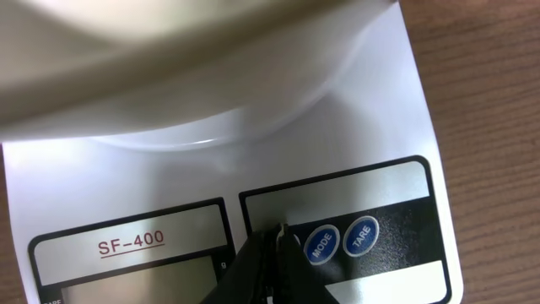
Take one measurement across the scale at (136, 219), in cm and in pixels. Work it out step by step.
Physical size ≈ 15.0 cm
Edges: (14, 244), (437, 150)
Size in pixels = sqrt((437 - 14)^2 + (244 - 150)^2) = 433 px
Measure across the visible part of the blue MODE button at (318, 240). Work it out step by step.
Physical size ≈ 1.1 cm
Edges: (311, 233), (333, 255)
Size in pixels = sqrt((333 - 311)^2 + (255 - 233)^2) = 31 px
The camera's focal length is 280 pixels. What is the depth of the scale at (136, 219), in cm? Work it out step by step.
Depth = focal length * physical size / size in pixels = 280 * 15.0 / 433 = 9.7 cm
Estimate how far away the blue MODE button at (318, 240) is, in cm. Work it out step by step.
Depth = focal length * physical size / size in pixels = 280 * 1.1 / 31 = 9.9 cm
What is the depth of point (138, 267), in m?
0.094
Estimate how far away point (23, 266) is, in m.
0.093
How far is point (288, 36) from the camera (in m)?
0.096
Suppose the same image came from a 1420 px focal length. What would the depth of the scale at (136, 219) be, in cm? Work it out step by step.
Depth = focal length * physical size / size in pixels = 1420 * 15.0 / 433 = 49.2 cm
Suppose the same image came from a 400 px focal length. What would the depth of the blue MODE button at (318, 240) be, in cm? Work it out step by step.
Depth = focal length * physical size / size in pixels = 400 * 1.1 / 31 = 14.2 cm
